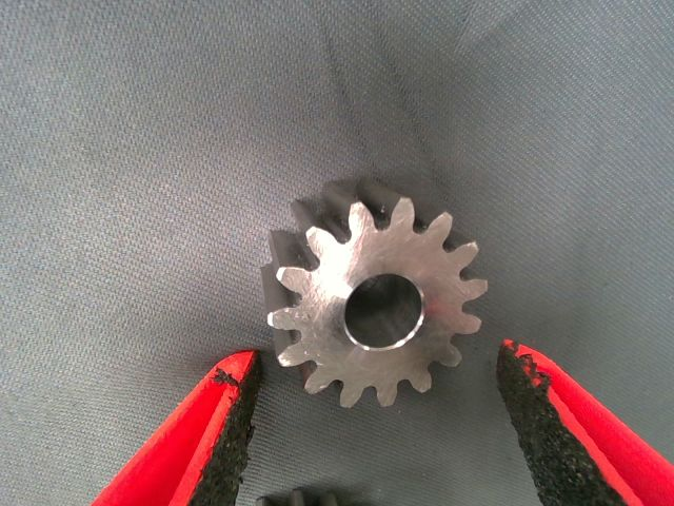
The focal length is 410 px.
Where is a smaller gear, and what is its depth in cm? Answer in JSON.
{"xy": [392, 260], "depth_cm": 7.3}
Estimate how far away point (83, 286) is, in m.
0.087
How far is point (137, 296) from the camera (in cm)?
9.0
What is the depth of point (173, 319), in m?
0.093
